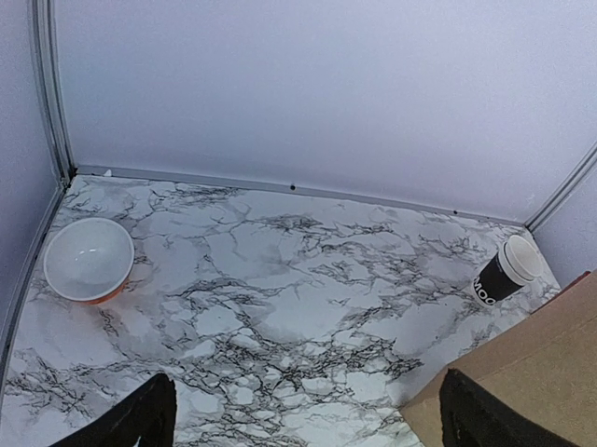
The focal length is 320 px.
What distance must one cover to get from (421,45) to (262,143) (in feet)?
1.002

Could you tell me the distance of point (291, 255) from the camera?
18.47 inches

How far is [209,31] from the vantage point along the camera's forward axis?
0.357 meters

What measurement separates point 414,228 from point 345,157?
19.6cm

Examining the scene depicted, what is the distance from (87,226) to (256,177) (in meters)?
0.313

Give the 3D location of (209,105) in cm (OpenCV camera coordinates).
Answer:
(-14.6, -19.1, 44.6)

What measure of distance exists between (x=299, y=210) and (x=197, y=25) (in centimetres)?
33.8

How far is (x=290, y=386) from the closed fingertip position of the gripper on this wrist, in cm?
28.0

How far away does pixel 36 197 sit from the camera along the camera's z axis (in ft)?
1.268

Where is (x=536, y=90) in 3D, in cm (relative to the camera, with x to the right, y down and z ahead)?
(46.1, -27.6, 46.5)

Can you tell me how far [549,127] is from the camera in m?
0.536

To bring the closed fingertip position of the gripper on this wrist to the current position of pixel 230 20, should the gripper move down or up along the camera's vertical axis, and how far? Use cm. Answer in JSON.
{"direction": "up", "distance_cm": 33.3}

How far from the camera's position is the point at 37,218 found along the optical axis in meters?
0.396

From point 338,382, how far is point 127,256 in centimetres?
29.9

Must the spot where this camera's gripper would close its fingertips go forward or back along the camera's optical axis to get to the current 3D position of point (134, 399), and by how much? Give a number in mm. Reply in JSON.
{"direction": "back", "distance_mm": 20}

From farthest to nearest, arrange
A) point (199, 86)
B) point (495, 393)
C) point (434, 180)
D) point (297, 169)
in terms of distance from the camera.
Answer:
point (434, 180), point (297, 169), point (199, 86), point (495, 393)

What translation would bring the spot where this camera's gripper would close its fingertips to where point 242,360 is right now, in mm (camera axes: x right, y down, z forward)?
(-74, 102, 252)

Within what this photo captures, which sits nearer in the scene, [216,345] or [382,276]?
[216,345]

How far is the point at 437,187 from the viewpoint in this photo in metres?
0.647

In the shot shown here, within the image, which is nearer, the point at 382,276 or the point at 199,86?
the point at 199,86

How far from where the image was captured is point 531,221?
799 mm

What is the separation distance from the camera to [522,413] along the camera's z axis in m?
0.196

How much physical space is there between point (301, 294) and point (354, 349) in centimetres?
10.5

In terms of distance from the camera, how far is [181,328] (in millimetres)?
348

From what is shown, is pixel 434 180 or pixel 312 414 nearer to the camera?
pixel 312 414

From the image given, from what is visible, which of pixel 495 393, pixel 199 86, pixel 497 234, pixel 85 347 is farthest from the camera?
pixel 497 234

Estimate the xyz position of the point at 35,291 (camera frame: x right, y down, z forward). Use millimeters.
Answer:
(-352, 80, 304)
